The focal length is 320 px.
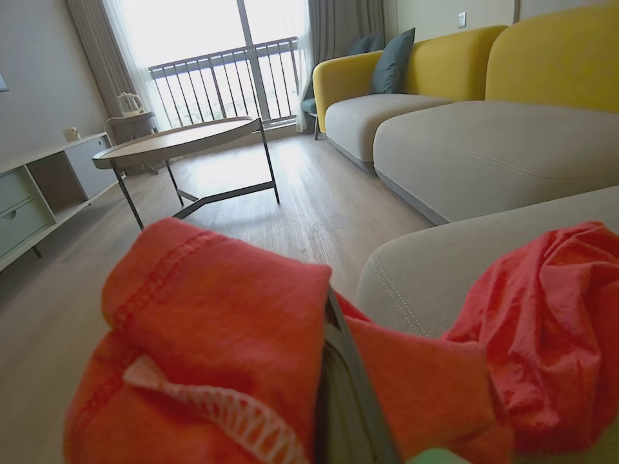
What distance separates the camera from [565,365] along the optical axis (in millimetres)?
186

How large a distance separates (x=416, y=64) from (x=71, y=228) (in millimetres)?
2507

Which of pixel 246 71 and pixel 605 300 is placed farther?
pixel 246 71

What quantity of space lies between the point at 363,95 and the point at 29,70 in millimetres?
2464

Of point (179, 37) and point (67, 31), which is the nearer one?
point (67, 31)

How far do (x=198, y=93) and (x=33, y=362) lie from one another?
3.021 meters

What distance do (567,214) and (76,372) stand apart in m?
1.198

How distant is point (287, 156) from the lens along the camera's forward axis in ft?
8.653

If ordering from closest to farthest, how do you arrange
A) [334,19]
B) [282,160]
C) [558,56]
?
[558,56], [282,160], [334,19]

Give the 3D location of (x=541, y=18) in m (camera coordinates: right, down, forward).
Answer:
(0.879, -0.808, 1.177)

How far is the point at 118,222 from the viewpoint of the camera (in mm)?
1981

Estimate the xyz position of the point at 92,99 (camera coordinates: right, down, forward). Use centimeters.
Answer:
(-197.8, -121.3, 280.7)

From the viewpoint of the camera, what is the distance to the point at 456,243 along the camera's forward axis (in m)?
0.448

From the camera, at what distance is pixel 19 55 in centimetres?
203.0

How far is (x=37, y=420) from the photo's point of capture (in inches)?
29.69

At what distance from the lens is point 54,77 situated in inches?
92.52

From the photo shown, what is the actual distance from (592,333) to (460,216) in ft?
2.628

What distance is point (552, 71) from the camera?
44.30 inches

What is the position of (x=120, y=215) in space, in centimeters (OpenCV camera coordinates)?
(-126.1, -11.1, 209.3)

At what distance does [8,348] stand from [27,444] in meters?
0.521

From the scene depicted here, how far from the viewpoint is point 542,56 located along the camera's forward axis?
1.159 metres

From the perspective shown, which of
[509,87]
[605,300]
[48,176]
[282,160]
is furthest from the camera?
[282,160]

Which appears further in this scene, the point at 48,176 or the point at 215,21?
the point at 215,21
